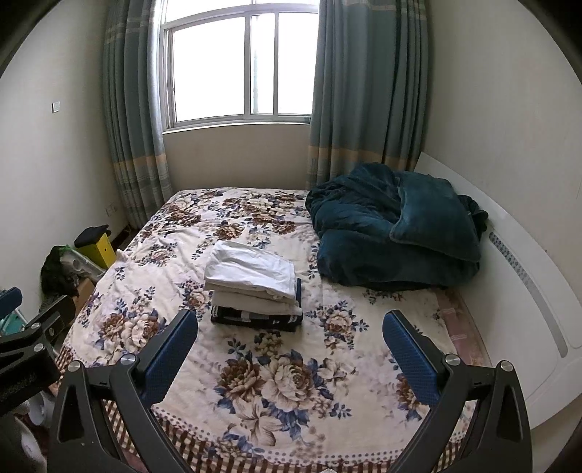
Prompt: how far is it point (223,409) to point (478,264)
I need it in cm. Answer in JSON.
Response: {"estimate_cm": 118}

Prompt: how far is it point (296,334) to point (463,351)
I need it in cm. Answer in JSON.
Response: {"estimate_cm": 73}

Prompt: how far is it point (316,88) to point (185,167)
I need it in cm. Answer in JSON.
Response: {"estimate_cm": 166}

Prompt: Out of point (296,334) and point (185,167), which is closer in? Answer in JSON.
Response: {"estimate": "point (296,334)"}

Prompt: Would you say point (316,88) or point (210,136) is farther from the camera? Answer in JSON.
Response: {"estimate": "point (210,136)"}

Prompt: How far is point (223,409) from where the picture was taken? I need it in cm. Answer in JSON.
Response: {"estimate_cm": 52}

